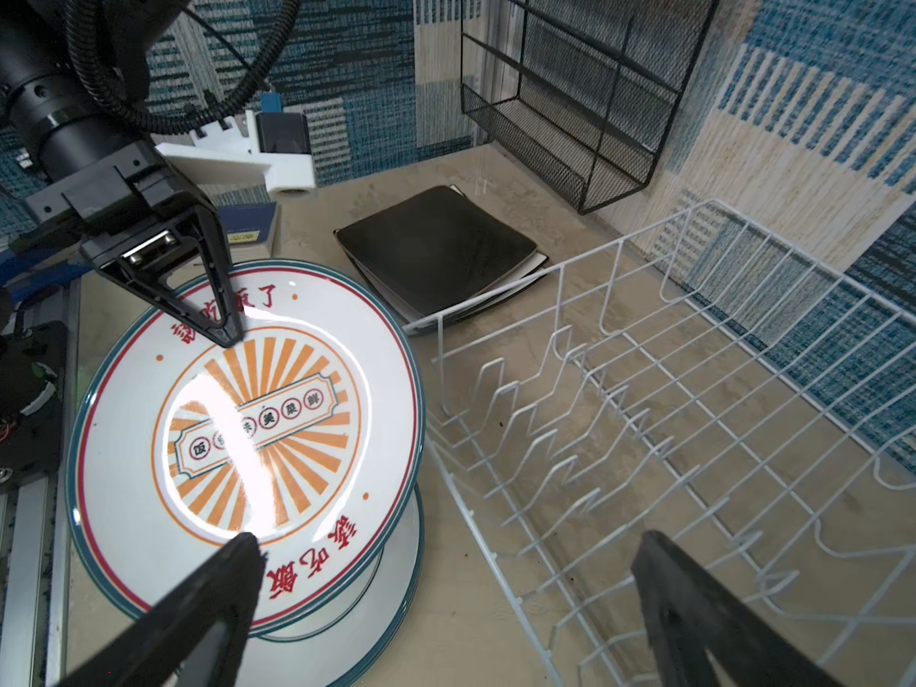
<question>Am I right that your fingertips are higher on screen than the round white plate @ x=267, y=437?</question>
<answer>No.</answer>
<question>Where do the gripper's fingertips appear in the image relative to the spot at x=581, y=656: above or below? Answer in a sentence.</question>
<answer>The gripper's fingertips appear above the spot at x=581, y=656 in the image.</answer>
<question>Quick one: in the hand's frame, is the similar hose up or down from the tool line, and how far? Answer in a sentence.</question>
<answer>Go 13.1 cm up.</answer>
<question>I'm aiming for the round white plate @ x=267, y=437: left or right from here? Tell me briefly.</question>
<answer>The round white plate @ x=267, y=437? left.</answer>
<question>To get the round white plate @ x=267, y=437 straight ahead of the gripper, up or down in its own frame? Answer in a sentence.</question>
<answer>Move the gripper down.</answer>
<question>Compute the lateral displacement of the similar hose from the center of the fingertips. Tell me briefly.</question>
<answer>Should be 17.7 cm left.</answer>
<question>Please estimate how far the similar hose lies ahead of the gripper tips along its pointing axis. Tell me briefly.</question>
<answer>Estimated 17.5 cm.</answer>
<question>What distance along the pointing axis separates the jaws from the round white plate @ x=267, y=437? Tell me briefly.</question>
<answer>Close to 12.6 cm.</answer>
